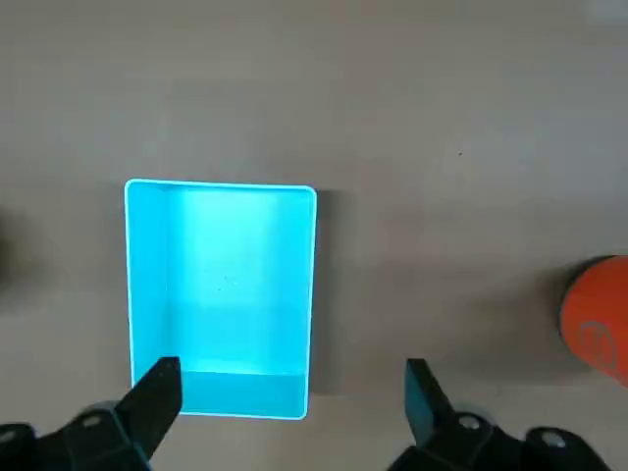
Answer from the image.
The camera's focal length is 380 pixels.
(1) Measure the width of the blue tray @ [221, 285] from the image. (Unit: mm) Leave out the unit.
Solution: 262
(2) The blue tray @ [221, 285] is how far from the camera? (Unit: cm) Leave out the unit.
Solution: 59.4
